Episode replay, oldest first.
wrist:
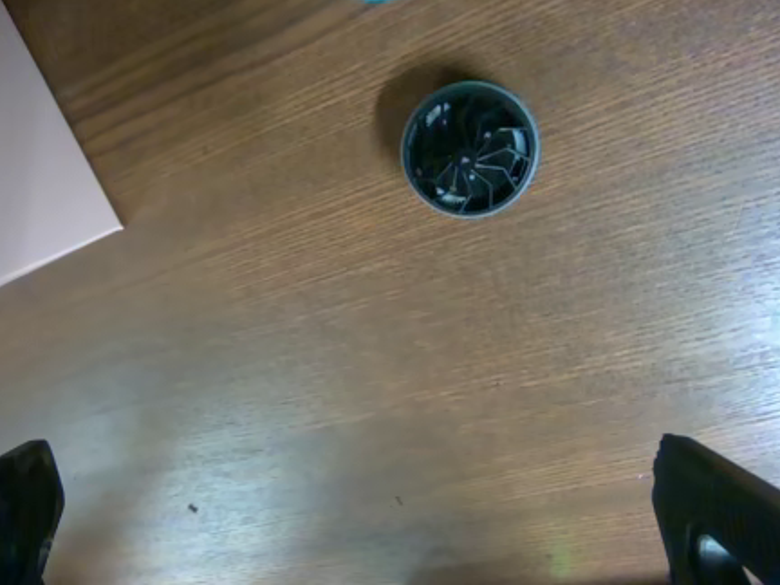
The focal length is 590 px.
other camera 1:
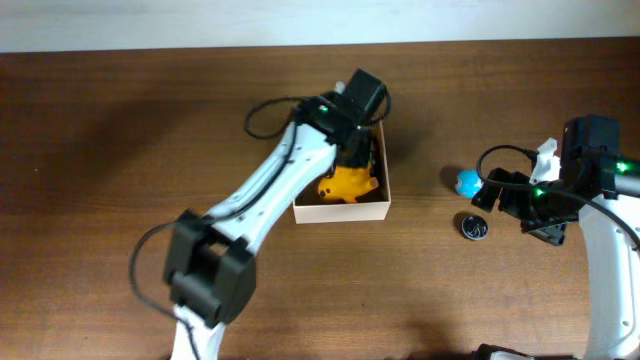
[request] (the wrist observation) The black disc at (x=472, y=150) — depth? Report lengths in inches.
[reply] 8.9 inches
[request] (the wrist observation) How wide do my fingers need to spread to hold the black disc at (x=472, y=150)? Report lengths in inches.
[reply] 2.1 inches
